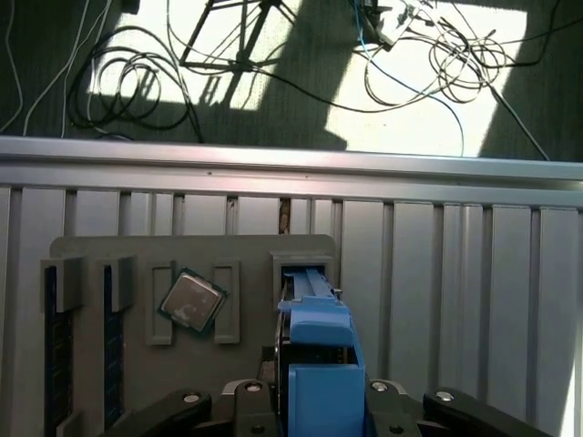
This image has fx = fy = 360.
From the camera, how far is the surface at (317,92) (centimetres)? 113.6 cm.
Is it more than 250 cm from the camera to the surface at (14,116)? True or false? False.
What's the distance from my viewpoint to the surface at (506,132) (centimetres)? 116.7 cm.
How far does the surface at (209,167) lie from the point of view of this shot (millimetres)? 274 mm.
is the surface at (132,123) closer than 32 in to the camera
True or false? False.
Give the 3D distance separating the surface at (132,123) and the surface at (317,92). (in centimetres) 58.4 cm.
